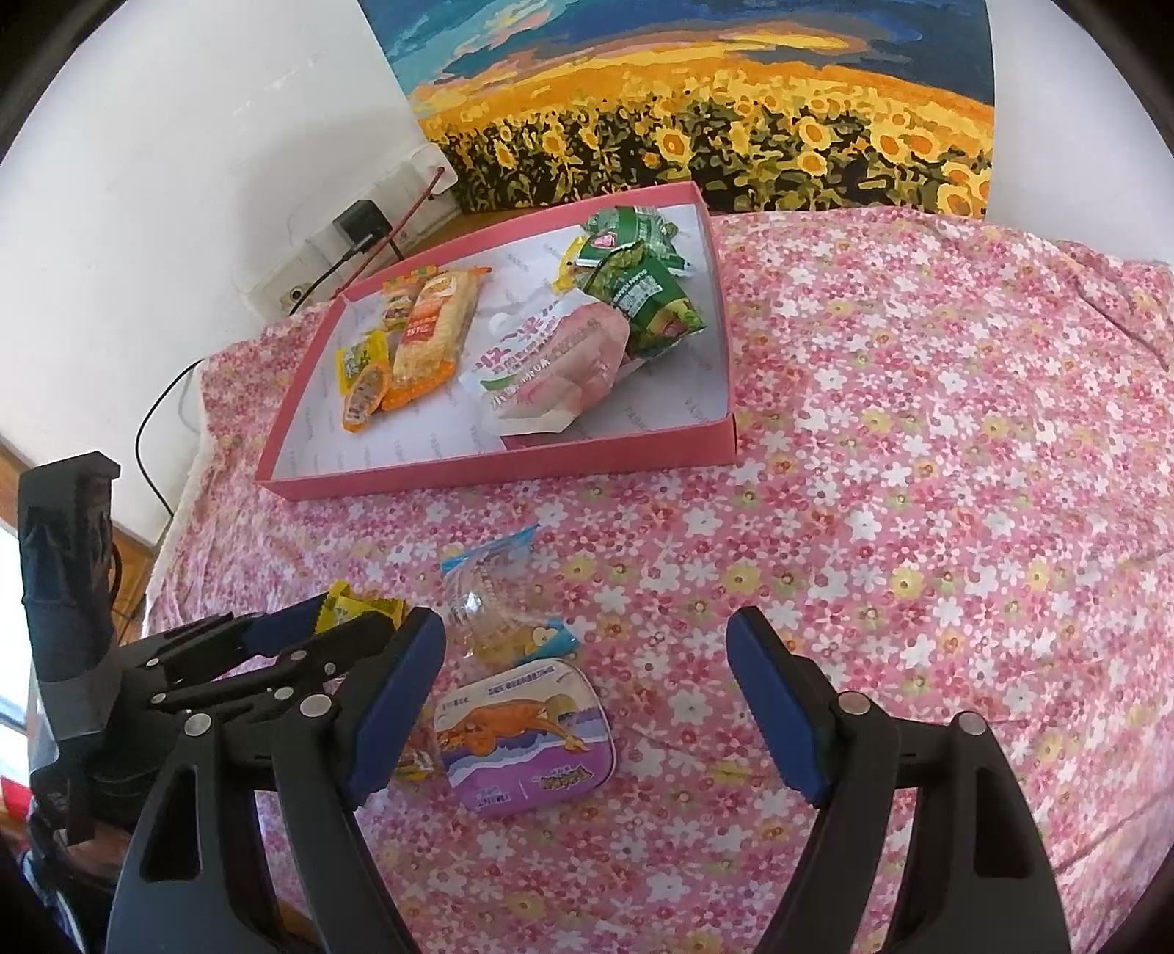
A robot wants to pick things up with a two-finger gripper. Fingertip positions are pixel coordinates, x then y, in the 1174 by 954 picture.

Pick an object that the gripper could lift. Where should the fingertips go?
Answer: [[440, 682], [643, 796]]

